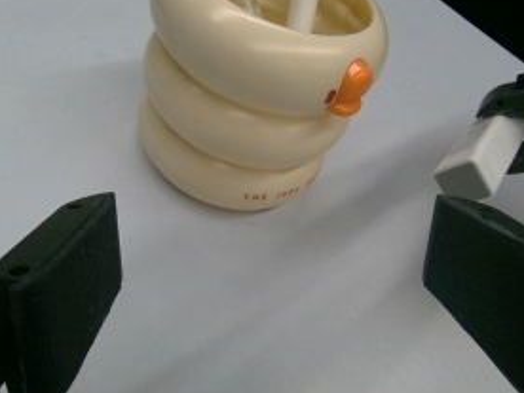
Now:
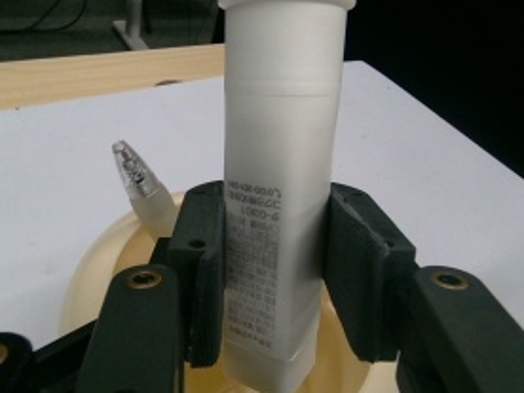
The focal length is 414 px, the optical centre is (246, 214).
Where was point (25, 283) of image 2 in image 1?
[81, 60]
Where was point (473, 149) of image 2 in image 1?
[454, 17]
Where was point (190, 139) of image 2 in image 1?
out of view
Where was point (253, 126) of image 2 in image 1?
out of view
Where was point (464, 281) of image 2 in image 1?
on the gripper
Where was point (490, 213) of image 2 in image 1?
[465, 63]
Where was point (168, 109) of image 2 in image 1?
out of view
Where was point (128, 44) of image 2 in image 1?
out of view
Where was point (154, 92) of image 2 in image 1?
out of view
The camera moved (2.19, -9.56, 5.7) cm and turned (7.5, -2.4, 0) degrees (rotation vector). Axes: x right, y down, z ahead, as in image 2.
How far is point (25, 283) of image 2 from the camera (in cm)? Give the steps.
Same point in image 1: (81, 60)
Lens distortion: small
Without the rotation = (81, 60) rotated by (-7.5, 2.4, 0) degrees = (107, 121)
Disparity in y = 121 − 283 = -162 px
Pixels from centre = 121 − 214 = -93 px
Depth = (focal length × move down − pixels from centre × move ahead) ÷ disparity = (414 × (-9.56) − (-93) × 5.7) ÷ (-162) = (-3957.84 − (-530.1)) ÷ (-162) = -3427.74 ÷ (-162) = 21.2 cm
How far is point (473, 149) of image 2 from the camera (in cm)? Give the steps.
Same point in image 1: (454, 17)
Lens distortion: small
Without the rotation = (454, 17) rotated by (-7.5, 2.4, 0) degrees = (465, 76)
Disparity in y = 76 − 149 = -73 px
Pixels from centre = 76 − 214 = -138 px
Depth = (focal length × move down − pixels from centre × move ahead) ÷ disparity = (414 × (-9.56) − (-138) × 5.7) ÷ (-73) = (-3957.84 − (-786.6)) ÷ (-73) = -3171.24 ÷ (-73) = 43.4 cm
